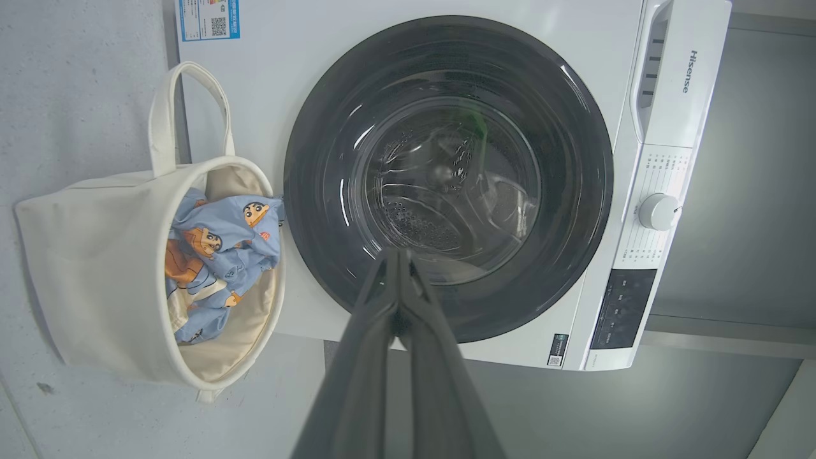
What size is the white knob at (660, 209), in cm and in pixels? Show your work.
True span ~ 6.1 cm
Endpoints: (655, 229), (665, 194)
Span in pixels = sqrt((665 - 655)**2 + (229 - 194)**2) = 36 px
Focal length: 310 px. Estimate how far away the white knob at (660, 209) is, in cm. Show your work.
Distance from the camera = focal length * true span / span in pixels = 310 * 6.1 / 36 = 52.5 cm
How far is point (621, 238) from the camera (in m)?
0.56
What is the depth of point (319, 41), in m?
0.49
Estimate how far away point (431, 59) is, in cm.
46.4
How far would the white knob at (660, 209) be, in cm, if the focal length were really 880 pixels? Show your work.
Distance from the camera = focal length * true span / span in pixels = 880 * 6.1 / 36 = 149.1 cm
